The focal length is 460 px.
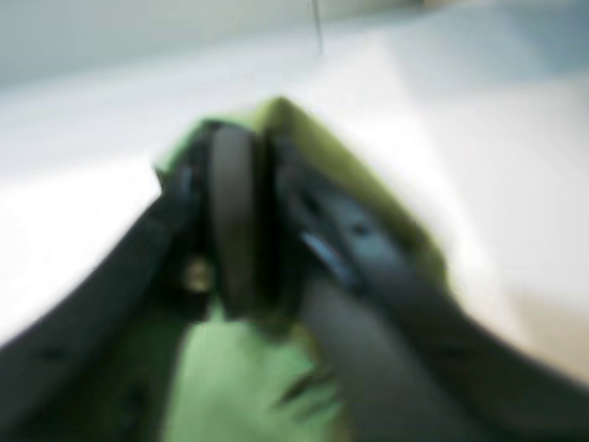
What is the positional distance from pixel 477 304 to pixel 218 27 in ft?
1.07

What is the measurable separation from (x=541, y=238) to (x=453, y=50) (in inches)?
7.59

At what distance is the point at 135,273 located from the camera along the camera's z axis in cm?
7.3

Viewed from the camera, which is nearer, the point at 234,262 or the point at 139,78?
the point at 234,262

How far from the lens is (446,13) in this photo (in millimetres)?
436

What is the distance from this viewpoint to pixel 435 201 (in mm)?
332

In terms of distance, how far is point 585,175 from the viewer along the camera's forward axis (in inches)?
12.90

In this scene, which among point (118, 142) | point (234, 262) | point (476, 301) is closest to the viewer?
point (234, 262)

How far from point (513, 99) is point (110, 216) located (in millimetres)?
335

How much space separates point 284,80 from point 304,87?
2.2 cm

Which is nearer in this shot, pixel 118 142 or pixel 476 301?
pixel 476 301

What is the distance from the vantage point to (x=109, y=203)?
369 mm

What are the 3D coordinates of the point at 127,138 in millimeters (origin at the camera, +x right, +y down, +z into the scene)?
(-154, -76, 407)

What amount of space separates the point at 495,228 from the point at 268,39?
273 millimetres

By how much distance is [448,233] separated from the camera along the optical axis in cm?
31.7

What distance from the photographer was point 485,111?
0.37 metres

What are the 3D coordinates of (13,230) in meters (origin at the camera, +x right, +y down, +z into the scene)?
(-0.236, 0.008, 0.367)

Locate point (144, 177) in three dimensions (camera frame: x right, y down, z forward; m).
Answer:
(-0.128, -0.037, 0.379)

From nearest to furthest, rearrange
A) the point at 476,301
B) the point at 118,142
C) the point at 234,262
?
the point at 234,262, the point at 476,301, the point at 118,142

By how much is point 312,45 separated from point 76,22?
0.730 ft

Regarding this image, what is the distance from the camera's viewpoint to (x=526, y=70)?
38.7cm

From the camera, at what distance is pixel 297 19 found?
0.43 meters
